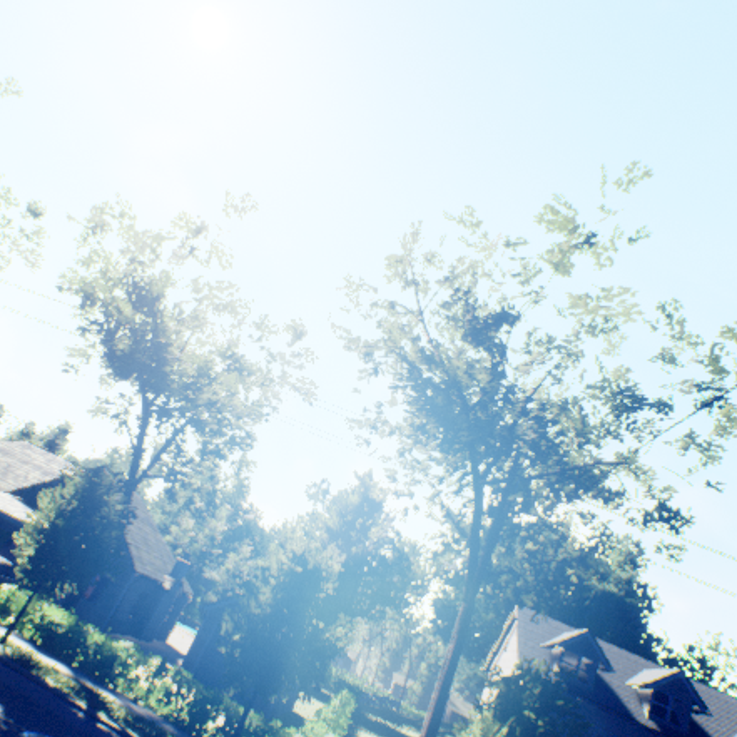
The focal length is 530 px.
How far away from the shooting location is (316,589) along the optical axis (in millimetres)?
15929

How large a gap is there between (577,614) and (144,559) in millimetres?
56182

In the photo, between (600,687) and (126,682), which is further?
(600,687)

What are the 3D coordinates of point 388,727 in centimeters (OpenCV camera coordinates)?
(176, 3500, 4967)

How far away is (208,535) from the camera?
7158cm

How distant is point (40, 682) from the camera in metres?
13.9

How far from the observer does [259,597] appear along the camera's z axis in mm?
15920

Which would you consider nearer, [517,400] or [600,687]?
[517,400]

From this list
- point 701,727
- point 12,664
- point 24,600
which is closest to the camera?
point 12,664

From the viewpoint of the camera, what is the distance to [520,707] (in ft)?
47.7

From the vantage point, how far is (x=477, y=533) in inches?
889

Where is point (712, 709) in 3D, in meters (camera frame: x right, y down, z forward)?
(20.32, 20.49, 32.32)

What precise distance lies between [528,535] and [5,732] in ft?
74.3

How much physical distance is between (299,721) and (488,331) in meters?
25.6

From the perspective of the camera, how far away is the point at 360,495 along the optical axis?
213 ft

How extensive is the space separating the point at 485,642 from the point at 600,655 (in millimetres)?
45042

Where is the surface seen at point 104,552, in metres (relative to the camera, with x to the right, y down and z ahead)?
(-8.94, 6.24, 16.87)

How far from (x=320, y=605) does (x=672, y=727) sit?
2583 cm

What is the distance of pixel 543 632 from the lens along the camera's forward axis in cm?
3442

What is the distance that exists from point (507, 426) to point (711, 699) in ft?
82.0

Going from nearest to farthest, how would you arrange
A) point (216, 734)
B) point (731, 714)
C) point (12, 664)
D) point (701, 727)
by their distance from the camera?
point (12, 664) < point (216, 734) < point (701, 727) < point (731, 714)

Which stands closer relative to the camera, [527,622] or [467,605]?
[467,605]

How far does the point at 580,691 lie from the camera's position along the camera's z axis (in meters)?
29.9
